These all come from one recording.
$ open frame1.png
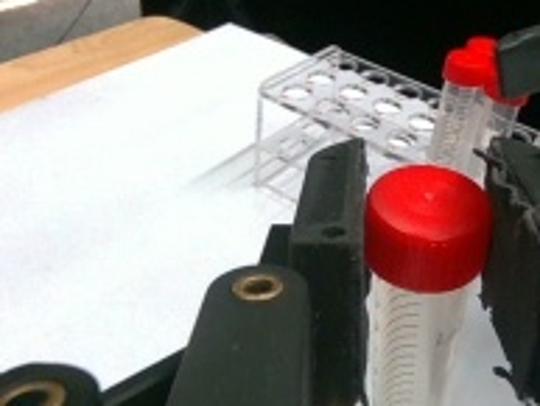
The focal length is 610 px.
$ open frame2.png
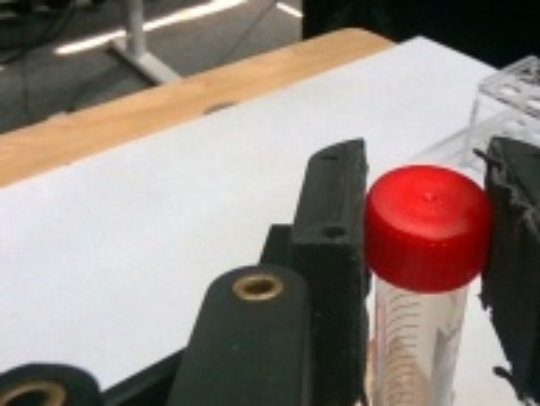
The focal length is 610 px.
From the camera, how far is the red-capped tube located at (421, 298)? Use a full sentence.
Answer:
From the viewpoint of this photo, the red-capped tube located at (421, 298) is 92 millimeters away.
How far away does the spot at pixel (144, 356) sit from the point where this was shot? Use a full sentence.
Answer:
From the viewpoint of this photo, the spot at pixel (144, 356) is 324 millimeters away.
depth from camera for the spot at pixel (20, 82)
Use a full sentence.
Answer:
From the viewpoint of this photo, the spot at pixel (20, 82) is 1830 millimeters away.
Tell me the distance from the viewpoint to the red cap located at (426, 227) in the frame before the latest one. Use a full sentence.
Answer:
The distance from the camera to the red cap located at (426, 227) in the frame before the latest one is 86 millimeters.
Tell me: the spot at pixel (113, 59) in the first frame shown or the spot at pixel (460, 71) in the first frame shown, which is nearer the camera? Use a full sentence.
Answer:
For the spot at pixel (113, 59) in the first frame shown versus the spot at pixel (460, 71) in the first frame shown, closer to the camera is the spot at pixel (460, 71) in the first frame shown.
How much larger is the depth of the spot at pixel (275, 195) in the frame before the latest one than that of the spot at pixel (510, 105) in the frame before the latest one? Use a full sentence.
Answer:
The additional distance from the camera to the spot at pixel (275, 195) in the frame before the latest one, beyond the spot at pixel (510, 105) in the frame before the latest one, is 127 millimeters.
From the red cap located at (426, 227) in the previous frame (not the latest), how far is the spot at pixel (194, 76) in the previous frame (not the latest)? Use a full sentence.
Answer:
The red cap located at (426, 227) in the previous frame (not the latest) and the spot at pixel (194, 76) in the previous frame (not the latest) are 441 millimeters apart.
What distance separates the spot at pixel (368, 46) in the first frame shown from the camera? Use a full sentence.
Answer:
Looking through the camera, the spot at pixel (368, 46) in the first frame shown is about 1193 millimeters away.
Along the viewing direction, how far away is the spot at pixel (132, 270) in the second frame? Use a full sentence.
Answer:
The camera sees the spot at pixel (132, 270) in the second frame at a depth of 372 millimeters.
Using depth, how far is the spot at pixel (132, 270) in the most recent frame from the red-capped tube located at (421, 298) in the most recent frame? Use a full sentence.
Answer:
Taking depth into account, the spot at pixel (132, 270) in the most recent frame and the red-capped tube located at (421, 298) in the most recent frame are 299 millimeters apart.
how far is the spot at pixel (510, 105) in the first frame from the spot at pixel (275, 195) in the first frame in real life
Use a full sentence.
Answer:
The spot at pixel (510, 105) in the first frame lies at a distance from the spot at pixel (275, 195) in the first frame of about 170 millimeters.
